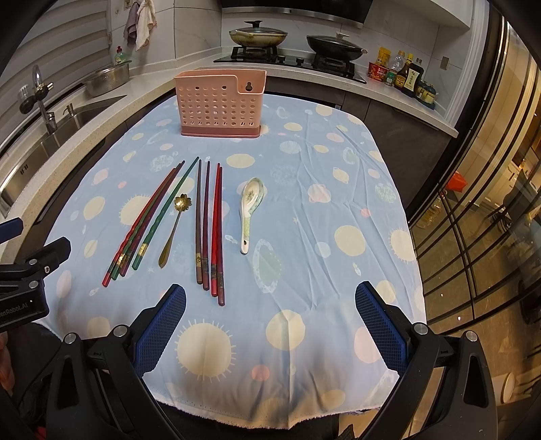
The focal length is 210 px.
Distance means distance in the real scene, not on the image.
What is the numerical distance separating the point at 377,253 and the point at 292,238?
0.13 metres

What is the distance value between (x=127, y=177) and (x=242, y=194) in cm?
24.0

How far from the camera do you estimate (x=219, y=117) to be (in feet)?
1.26

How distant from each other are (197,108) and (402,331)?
466 millimetres

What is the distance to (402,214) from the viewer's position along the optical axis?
1.126 ft

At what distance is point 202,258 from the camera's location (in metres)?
0.25

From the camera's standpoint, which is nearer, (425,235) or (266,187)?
(266,187)

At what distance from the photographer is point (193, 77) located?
304 millimetres

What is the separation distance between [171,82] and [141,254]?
0.70m

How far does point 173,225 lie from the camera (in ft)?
0.92

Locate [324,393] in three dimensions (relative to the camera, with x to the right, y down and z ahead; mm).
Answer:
(57, 179, 169)

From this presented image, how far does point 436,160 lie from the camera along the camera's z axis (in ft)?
2.81

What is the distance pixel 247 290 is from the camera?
9.32 inches

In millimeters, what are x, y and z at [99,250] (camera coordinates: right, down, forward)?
(-261, 34, 237)

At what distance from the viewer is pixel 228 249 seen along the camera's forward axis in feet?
0.88

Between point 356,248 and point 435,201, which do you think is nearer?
point 356,248

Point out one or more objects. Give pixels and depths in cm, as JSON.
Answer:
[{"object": "gold flower-headed spoon", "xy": [174, 226], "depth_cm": 27.7}, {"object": "pink perforated utensil holder", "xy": [220, 103], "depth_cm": 35.6}, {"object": "blue tablecloth", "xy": [338, 189], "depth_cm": 35.5}, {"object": "white ceramic spoon", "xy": [250, 206], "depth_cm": 30.9}]

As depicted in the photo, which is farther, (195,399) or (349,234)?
(349,234)
